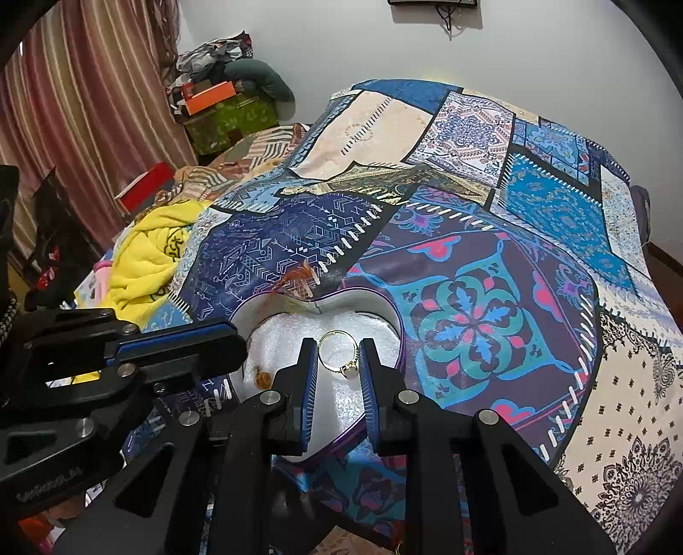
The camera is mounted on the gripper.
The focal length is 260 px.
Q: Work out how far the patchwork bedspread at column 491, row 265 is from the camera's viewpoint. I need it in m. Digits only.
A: 0.162
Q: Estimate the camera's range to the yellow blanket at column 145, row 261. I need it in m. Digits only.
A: 0.371
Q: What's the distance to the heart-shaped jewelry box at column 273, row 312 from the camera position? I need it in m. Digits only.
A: 0.158
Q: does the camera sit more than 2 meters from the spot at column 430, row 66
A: No
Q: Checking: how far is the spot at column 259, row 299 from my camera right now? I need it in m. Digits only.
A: 0.153
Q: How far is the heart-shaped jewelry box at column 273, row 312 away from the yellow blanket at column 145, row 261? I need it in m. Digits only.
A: 0.362
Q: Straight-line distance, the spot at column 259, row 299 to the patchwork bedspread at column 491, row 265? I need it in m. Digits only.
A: 0.157
